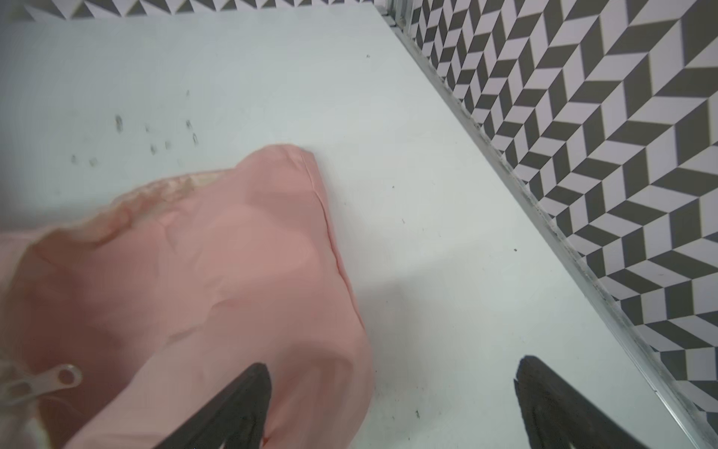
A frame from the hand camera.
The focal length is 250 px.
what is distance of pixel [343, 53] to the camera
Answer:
Pixel [343, 53] sits 0.334 metres from the camera.
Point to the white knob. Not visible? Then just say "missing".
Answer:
missing
